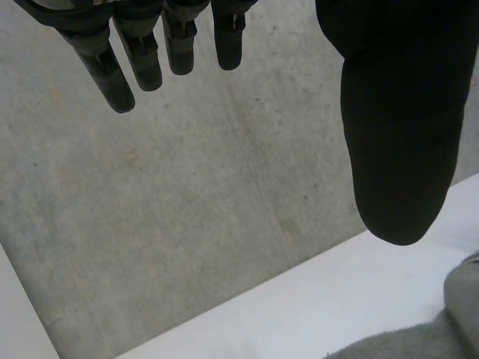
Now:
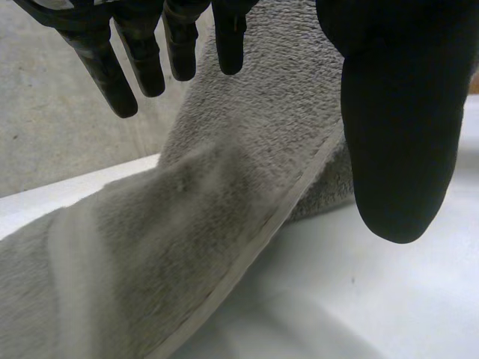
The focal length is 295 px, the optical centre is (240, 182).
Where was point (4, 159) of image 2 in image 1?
[196, 286]
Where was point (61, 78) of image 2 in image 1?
[228, 218]
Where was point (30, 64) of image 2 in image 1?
[208, 214]
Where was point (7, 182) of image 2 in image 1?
[198, 304]
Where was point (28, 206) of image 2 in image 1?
[227, 332]
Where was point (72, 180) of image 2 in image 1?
[244, 298]
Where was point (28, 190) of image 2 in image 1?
[213, 308]
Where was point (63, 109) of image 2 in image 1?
[231, 241]
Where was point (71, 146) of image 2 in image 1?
[238, 268]
